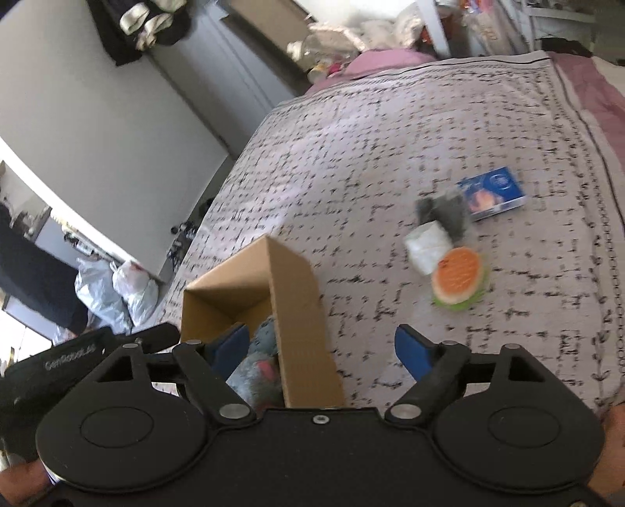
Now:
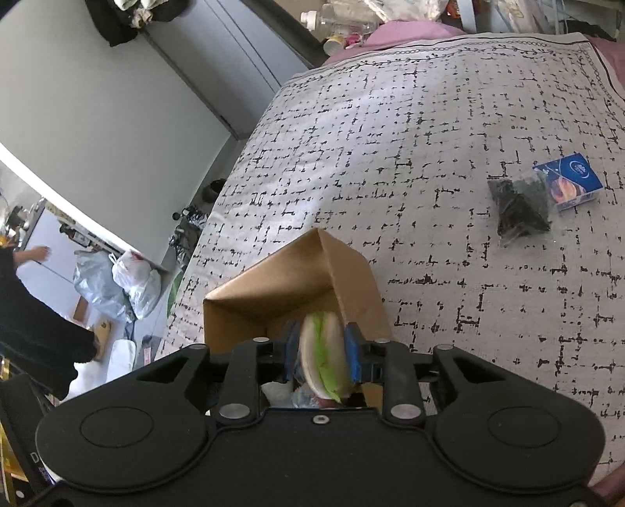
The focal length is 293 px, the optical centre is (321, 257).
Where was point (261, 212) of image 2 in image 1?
[239, 226]
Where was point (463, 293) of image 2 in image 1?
[385, 289]
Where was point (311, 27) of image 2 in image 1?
[297, 58]
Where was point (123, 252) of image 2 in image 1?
[123, 262]
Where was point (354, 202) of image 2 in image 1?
[310, 218]
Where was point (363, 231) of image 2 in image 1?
[314, 241]
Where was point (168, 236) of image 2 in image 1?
[166, 249]
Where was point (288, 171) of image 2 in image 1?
[263, 192]
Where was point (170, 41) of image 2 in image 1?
[173, 63]
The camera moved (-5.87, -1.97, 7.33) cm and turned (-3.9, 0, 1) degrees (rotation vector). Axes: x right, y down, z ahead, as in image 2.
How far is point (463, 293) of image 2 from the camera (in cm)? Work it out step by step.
Same point in image 1: (385, 289)
Lens distortion: too large to triangulate
Depth by eye ~ 23.8 cm
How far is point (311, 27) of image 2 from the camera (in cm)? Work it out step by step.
Same point in image 1: (297, 58)
Lens distortion: too large to triangulate
Depth by eye ~ 63.9 cm
